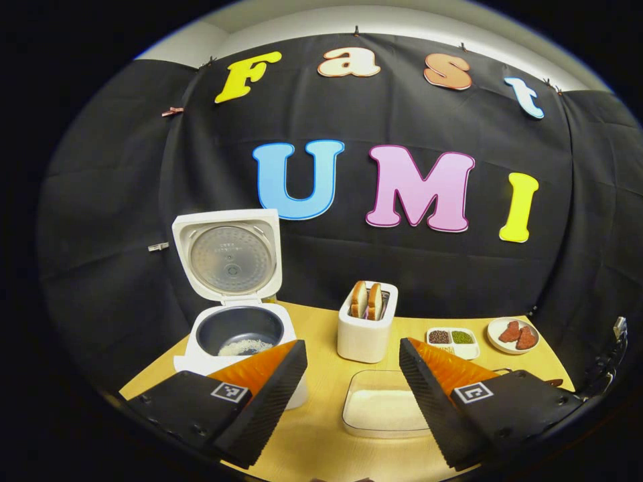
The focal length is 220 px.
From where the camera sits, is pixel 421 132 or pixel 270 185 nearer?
pixel 421 132

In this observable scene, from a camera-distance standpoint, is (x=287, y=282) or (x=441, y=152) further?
(x=287, y=282)

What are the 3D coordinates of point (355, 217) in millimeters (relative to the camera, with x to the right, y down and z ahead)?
(109, -88, 687)

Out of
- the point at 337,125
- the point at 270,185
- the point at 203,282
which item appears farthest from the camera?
the point at 270,185

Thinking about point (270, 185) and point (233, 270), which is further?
point (270, 185)

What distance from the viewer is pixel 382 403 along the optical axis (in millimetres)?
298

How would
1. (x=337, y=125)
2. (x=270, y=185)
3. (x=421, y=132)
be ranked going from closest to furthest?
(x=421, y=132)
(x=337, y=125)
(x=270, y=185)

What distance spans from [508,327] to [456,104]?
0.857m

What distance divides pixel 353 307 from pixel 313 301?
1.193ft

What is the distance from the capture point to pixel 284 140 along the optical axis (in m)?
0.685

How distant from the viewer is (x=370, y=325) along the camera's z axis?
1.357 feet

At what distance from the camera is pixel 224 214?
1.334 feet

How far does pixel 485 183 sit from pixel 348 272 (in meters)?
0.589

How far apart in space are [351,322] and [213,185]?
759mm

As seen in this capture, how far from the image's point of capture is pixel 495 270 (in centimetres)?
58.1

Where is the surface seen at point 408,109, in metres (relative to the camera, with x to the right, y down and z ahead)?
(0.260, -0.489, 0.527)

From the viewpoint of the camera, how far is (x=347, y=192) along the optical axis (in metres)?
0.675

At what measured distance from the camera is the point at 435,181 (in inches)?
22.72

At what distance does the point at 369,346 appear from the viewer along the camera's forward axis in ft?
1.409

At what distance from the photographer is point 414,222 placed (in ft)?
2.080

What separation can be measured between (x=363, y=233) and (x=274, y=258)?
1.066ft

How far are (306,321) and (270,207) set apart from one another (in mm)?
465

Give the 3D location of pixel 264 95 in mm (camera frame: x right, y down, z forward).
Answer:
(-251, -649, 639)
